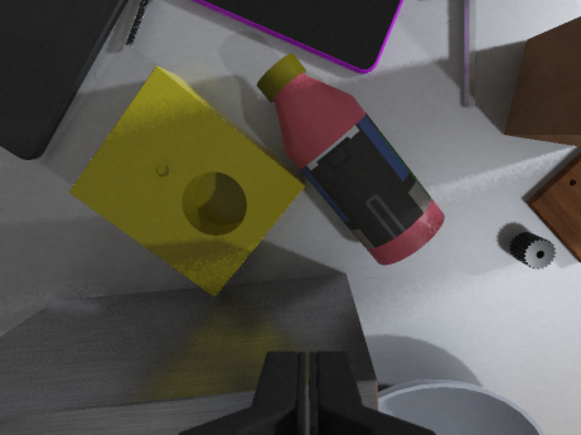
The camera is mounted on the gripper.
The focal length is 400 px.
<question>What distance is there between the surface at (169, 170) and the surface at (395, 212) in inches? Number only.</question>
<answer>6</answer>
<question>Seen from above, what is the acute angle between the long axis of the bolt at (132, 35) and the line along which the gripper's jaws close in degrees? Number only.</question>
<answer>64</answer>
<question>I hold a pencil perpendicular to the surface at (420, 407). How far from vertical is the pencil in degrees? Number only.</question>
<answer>3</answer>
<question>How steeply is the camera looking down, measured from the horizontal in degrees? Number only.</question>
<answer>78</answer>
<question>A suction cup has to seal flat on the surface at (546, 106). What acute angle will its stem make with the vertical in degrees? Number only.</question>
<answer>90</answer>
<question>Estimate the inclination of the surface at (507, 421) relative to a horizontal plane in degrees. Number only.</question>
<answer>51</answer>
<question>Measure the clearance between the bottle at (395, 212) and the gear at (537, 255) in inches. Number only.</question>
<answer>3</answer>
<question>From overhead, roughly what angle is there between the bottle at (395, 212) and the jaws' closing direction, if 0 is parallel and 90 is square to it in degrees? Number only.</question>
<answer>50</answer>
